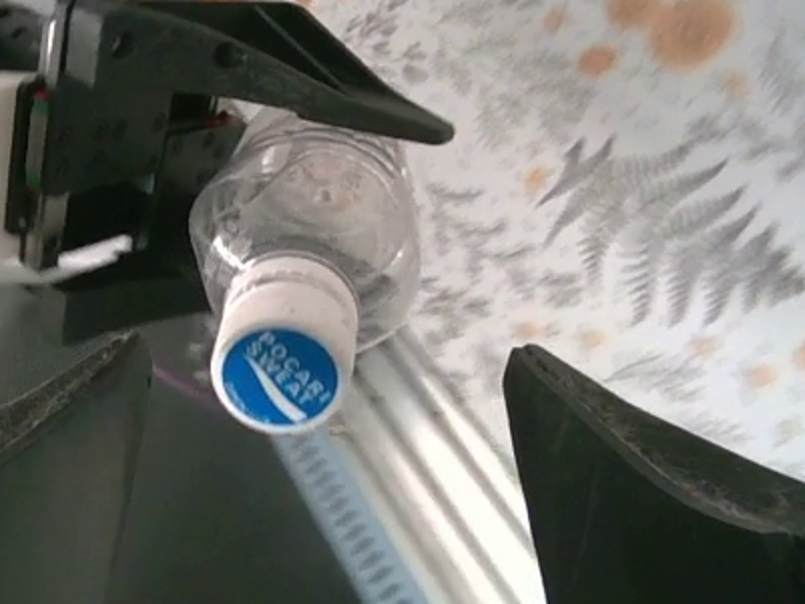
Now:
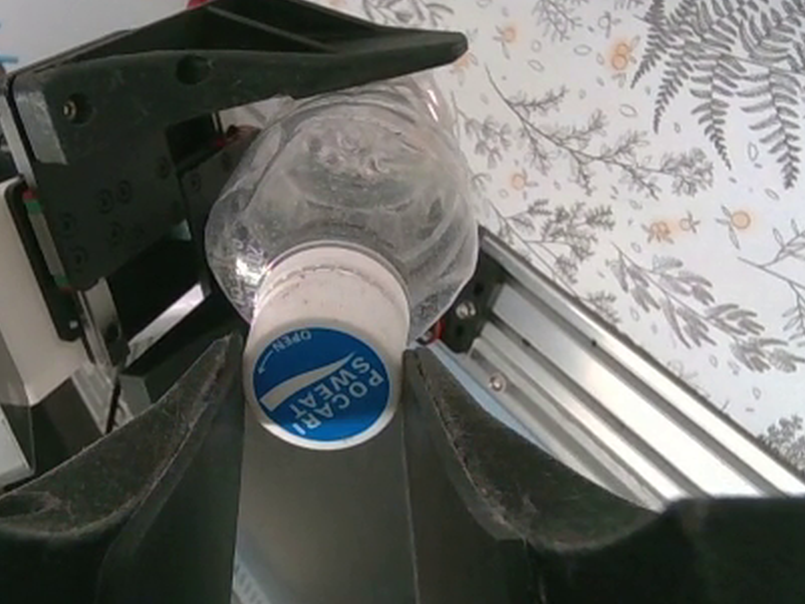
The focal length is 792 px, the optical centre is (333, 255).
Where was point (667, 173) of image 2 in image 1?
[544, 286]
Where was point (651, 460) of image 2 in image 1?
[455, 528]
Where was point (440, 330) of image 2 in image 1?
hidden
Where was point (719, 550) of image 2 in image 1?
on the gripper
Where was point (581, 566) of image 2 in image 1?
on the gripper
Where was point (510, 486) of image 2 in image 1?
on the gripper
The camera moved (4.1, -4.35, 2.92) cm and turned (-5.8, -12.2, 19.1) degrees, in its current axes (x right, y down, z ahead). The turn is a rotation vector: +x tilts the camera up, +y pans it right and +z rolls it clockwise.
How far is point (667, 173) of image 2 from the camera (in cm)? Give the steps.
In image 1: (544, 286)
Lens distortion: small
Corrected for the turn = (544, 286) rotated by (5.8, 12.2, -19.1) degrees = (722, 99)
Parallax in y = 99 − 173 = -74 px
Pixels from centre = 99 − 255 = -156 px
Depth = (focal length × move down − pixels from centre × move ahead) ÷ parallax = (792 × (-4.35) − (-156) × 2.92) ÷ (-74) = (-3445.2 − (-455.52)) ÷ (-74) = -2989.68 ÷ (-74) = 40.4 cm
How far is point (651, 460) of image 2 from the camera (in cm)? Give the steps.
In image 1: (455, 528)
Lens distortion: small
Corrected for the turn = (455, 528) rotated by (5.8, 12.2, -19.1) degrees = (703, 372)
Parallax in y = 372 − 460 = -88 px
Pixels from centre = 372 − 255 = 117 px
Depth = (focal length × move down − pixels from centre × move ahead) ÷ parallax = (792 × (-4.35) − 117 × 2.92) ÷ (-88) = (-3445.2 − 341.64) ÷ (-88) = -3786.84 ÷ (-88) = 43.0 cm
